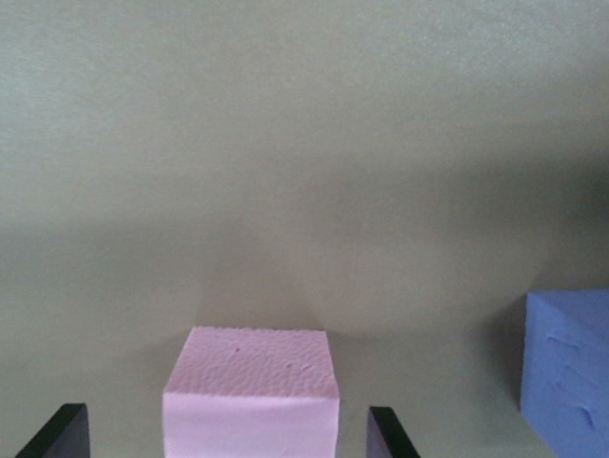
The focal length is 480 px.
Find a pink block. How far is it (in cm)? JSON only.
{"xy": [251, 395], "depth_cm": 15.8}
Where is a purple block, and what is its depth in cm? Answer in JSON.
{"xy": [586, 383], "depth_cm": 16.6}
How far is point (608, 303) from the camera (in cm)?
18.6
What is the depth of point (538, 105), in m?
0.185
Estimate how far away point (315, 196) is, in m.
0.199
